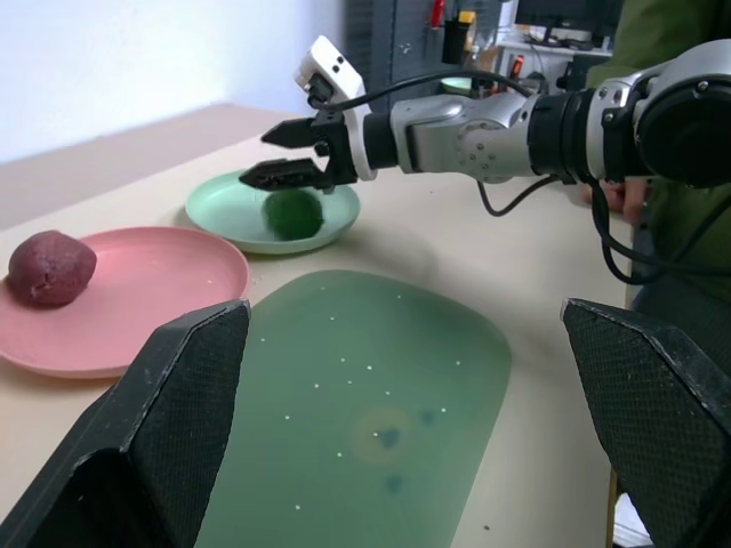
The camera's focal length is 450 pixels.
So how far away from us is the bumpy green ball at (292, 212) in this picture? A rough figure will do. Approximately 491mm.
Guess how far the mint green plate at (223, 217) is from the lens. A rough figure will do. Roughly 490mm.
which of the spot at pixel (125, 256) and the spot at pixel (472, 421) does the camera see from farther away The spot at pixel (125, 256) is more distant.
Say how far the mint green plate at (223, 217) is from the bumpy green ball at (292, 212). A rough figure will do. It's about 76mm.
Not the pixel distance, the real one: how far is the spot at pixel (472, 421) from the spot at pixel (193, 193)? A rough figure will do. roughly 388mm
